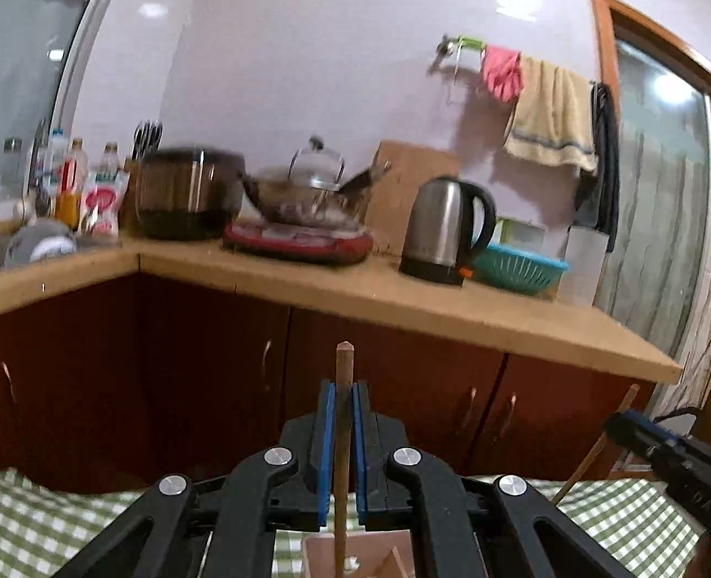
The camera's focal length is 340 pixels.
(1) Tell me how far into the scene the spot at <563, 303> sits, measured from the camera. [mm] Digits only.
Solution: 792
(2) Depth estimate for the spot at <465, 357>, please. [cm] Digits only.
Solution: 51.3
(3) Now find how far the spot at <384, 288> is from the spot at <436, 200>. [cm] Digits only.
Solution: 24.6
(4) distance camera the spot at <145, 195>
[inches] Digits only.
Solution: 26.5
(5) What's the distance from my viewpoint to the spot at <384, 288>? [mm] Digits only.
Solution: 584
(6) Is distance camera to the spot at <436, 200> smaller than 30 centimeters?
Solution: No.
